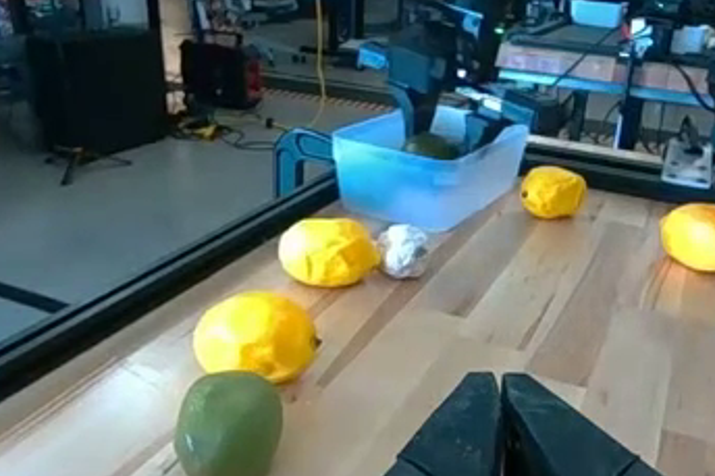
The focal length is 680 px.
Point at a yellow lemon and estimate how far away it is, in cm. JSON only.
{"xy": [256, 337], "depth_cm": 34.5}
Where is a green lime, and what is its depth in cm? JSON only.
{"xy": [227, 427], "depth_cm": 28.6}
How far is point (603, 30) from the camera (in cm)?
217.1
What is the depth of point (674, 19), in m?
1.72
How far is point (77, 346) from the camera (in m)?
0.39
